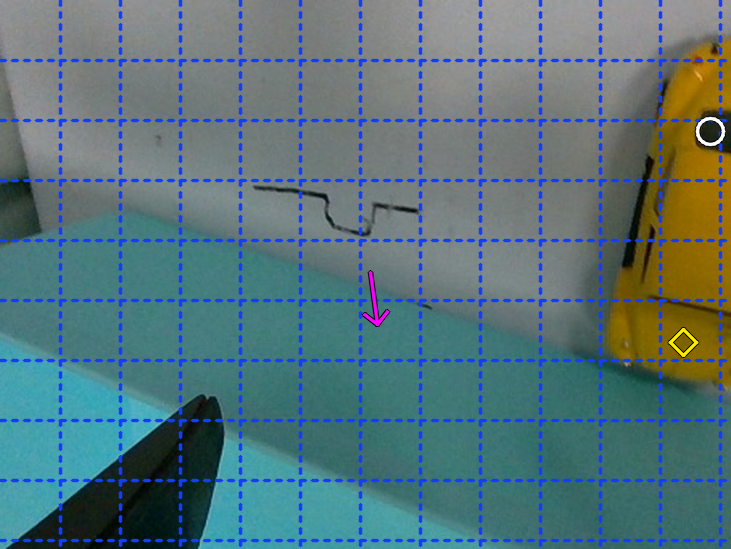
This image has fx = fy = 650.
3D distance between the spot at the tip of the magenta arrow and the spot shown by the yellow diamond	10.3 centimetres
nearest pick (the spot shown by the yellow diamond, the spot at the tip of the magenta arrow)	the spot shown by the yellow diamond
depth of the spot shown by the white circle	15.9 centimetres
